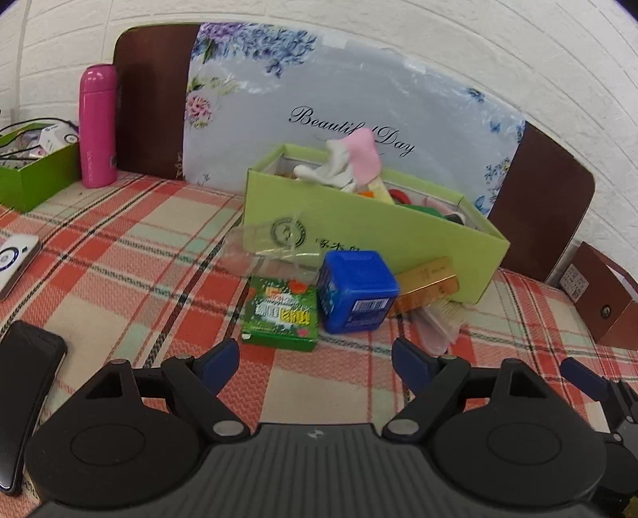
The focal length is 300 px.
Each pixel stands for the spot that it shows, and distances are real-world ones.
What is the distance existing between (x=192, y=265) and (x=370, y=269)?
173 mm

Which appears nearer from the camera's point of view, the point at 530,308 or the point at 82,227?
the point at 82,227

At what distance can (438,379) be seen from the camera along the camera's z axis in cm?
8.2

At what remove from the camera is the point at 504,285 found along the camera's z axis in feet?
1.287

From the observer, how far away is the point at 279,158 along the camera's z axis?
1.204 ft

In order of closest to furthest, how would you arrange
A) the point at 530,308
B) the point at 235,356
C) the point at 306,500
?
the point at 306,500, the point at 235,356, the point at 530,308

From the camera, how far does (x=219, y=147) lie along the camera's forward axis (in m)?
0.391

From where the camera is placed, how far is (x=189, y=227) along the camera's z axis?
12.81 inches

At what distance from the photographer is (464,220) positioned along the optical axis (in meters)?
0.372

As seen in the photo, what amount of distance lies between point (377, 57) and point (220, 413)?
39.9cm

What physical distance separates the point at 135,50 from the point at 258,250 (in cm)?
39.3

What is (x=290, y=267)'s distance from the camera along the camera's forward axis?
31.0 cm

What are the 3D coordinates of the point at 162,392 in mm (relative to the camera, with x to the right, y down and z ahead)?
(-53, 43, 87)

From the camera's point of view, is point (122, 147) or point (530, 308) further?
point (122, 147)

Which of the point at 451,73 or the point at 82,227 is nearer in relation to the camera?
the point at 82,227

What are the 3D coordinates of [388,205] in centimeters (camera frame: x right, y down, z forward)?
(6.7, -5.8, 25.8)

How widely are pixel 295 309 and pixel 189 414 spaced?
180 millimetres

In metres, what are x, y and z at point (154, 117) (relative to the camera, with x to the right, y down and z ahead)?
(-0.248, -0.236, 0.366)

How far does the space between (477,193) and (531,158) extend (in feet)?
0.374

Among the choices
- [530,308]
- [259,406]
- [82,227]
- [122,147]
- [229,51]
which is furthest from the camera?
[122,147]

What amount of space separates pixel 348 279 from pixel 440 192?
25.6 centimetres

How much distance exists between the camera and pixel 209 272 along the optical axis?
27.9 centimetres

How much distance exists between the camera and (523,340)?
314 millimetres
